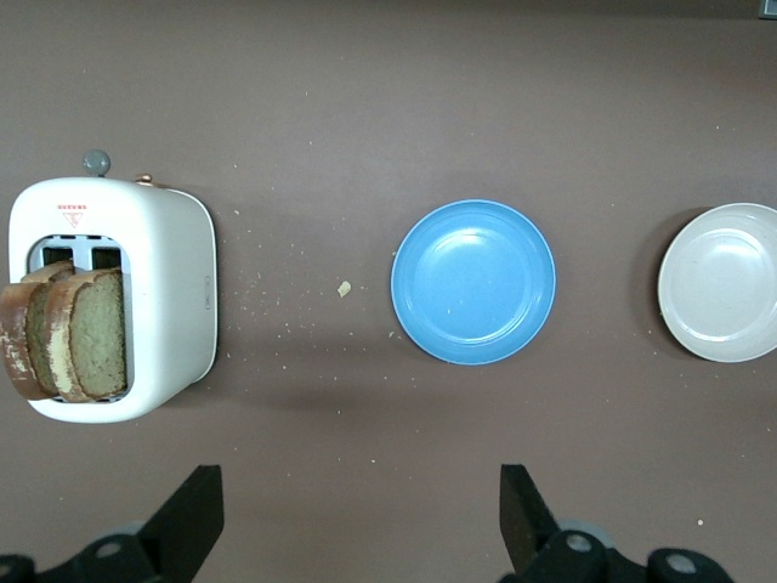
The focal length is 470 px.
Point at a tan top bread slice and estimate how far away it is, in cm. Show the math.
Pixel: (85, 309)
Opposite edges: (82, 273), (88, 401)
Span in pixels = √((88 − 82)² + (401 − 273)²) = 128 px
Physical span ≈ 10.2 cm
Depth = focal length × physical span / span in pixels = 470 × 10.2 / 128 = 37.5 cm
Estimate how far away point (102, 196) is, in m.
0.40
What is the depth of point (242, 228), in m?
0.57
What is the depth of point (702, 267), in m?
0.59
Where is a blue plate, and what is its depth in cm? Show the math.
Pixel: (474, 273)
Opposite edges: (391, 281), (555, 281)
Span in pixels = 555 − 391 = 164 px
Physical span ≈ 19.8 cm
Depth = focal length × physical span / span in pixels = 470 × 19.8 / 164 = 56.7 cm
